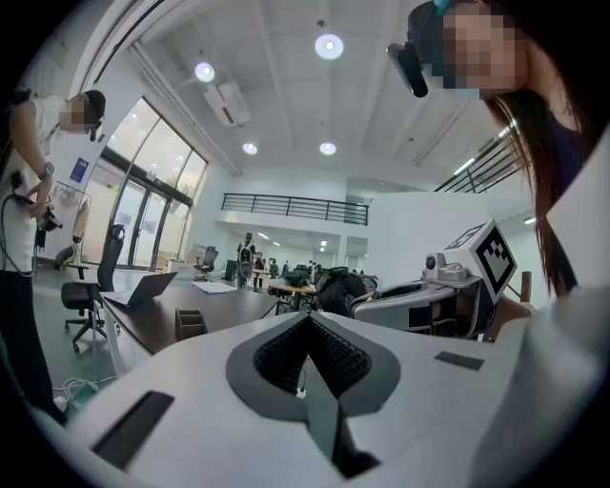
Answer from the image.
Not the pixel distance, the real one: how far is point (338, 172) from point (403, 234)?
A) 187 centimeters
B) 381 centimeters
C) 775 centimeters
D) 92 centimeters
B

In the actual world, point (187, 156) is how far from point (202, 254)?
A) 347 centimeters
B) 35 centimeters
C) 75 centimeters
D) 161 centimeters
A

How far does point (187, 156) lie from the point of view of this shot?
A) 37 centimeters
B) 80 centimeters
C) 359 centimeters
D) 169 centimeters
C

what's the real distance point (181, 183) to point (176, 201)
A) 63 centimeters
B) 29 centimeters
A

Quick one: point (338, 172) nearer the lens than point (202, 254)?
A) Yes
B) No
B

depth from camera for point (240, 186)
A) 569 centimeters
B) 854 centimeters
A

